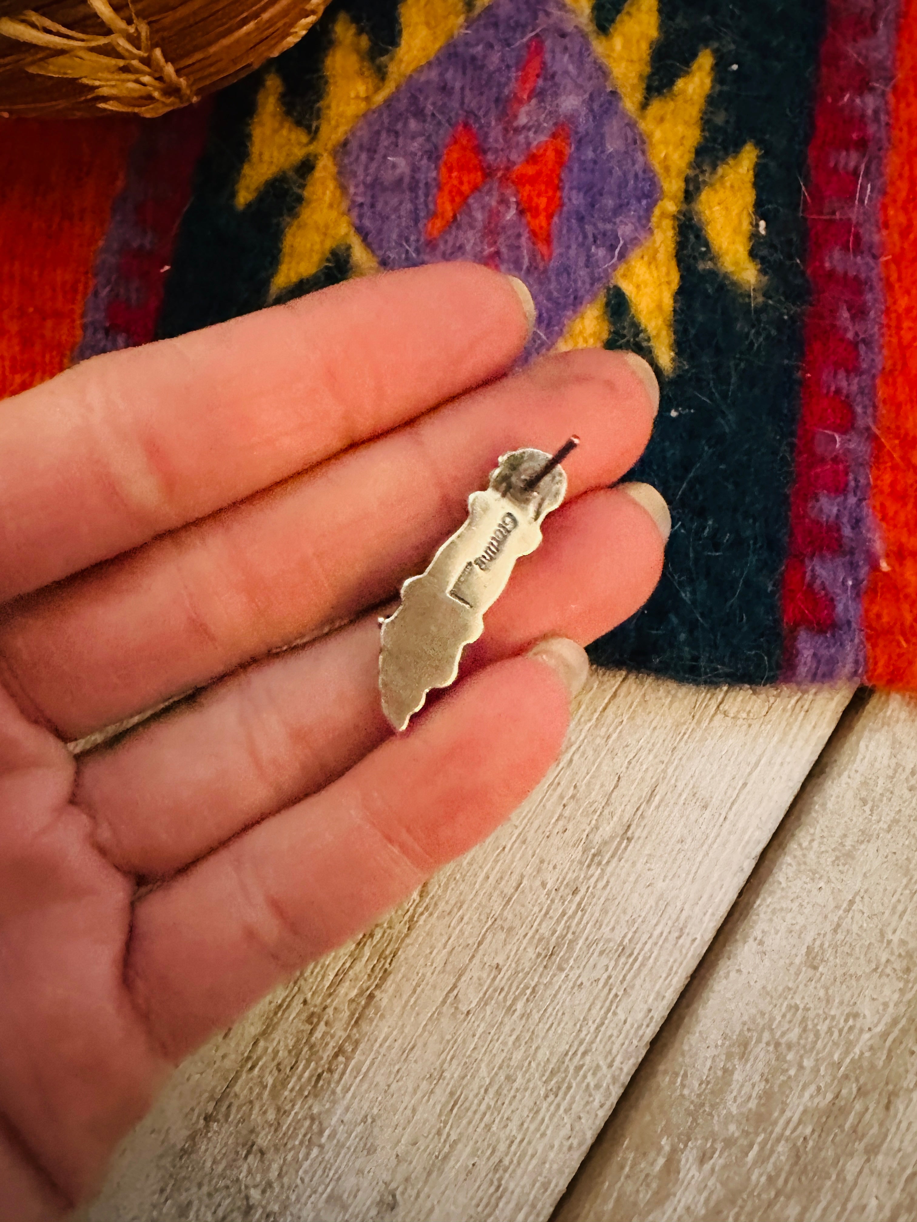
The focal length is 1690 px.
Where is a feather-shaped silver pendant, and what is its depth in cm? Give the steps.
Pixel: (465, 579)
Edges: (384, 711), (572, 438)
Size in pixels = √((572 − 384)² + (711 − 438)²) = 331 px
Real size ≈ 3.9 cm
Depth = focal length × real size / size in pixels = 1690 × 3.9 / 331 = 19.9 cm
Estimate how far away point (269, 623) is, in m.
0.210
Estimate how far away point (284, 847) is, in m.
0.199
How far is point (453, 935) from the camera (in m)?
0.219
